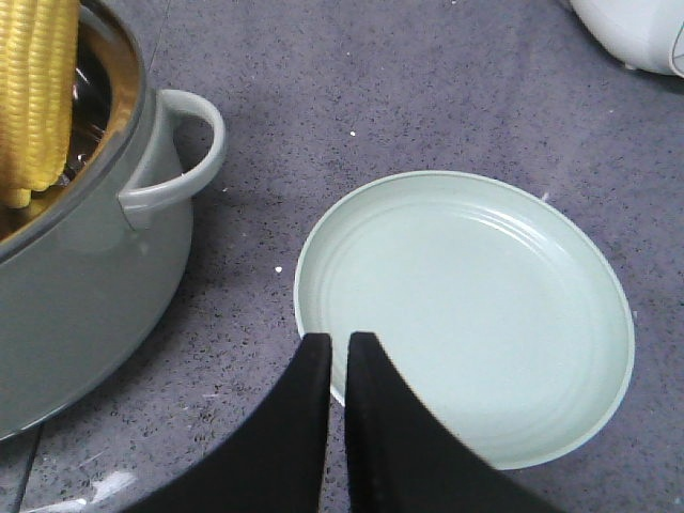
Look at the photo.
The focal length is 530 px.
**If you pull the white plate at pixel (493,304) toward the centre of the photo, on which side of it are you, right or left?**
Left

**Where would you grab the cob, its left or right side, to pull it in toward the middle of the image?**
Right

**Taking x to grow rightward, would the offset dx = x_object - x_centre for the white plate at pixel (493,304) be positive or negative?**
Positive

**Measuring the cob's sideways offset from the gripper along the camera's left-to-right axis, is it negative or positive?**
Negative

